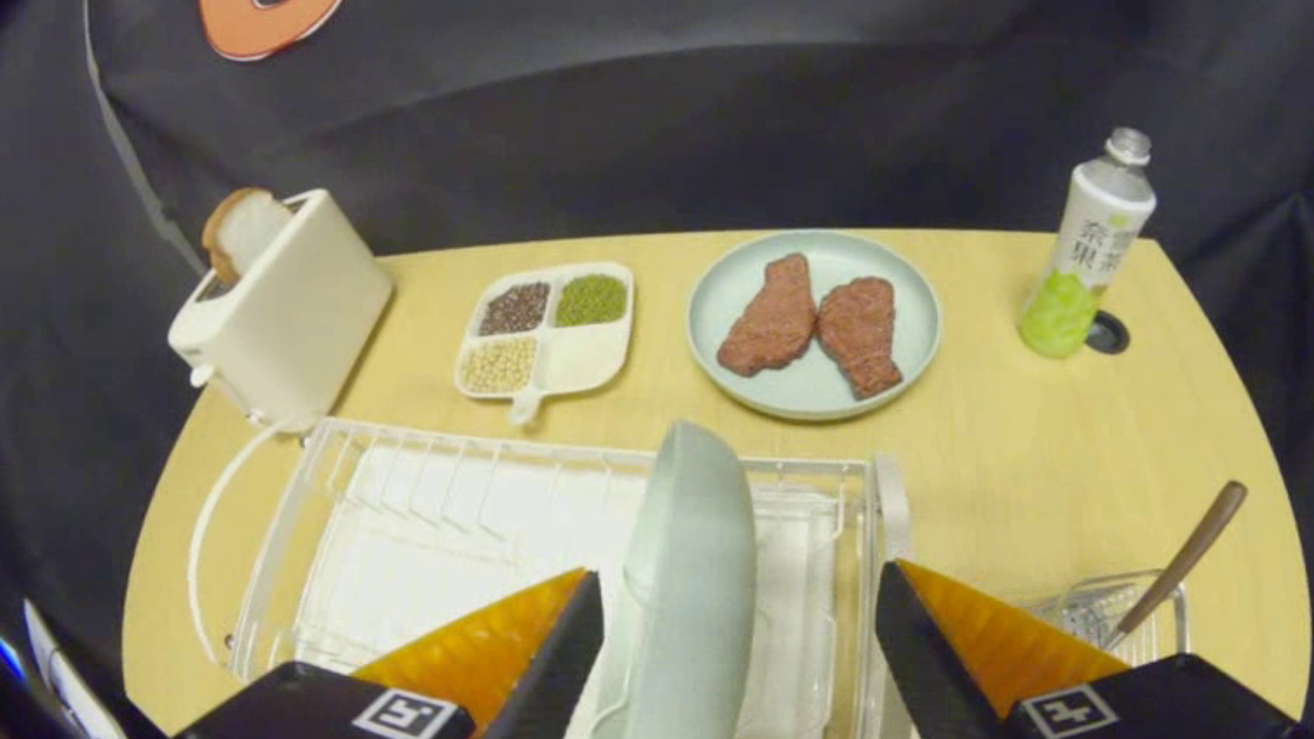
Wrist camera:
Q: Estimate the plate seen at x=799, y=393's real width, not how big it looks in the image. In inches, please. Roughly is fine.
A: Best guess: 8 inches.
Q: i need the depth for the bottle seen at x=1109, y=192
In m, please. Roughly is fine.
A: 0.29 meters, roughly.
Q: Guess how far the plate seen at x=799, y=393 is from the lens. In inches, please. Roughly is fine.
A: About 16 inches from the camera.
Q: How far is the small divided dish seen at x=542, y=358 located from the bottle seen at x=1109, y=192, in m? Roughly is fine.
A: 0.45 meters
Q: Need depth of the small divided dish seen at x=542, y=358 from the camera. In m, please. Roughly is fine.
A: 0.45 meters or so.
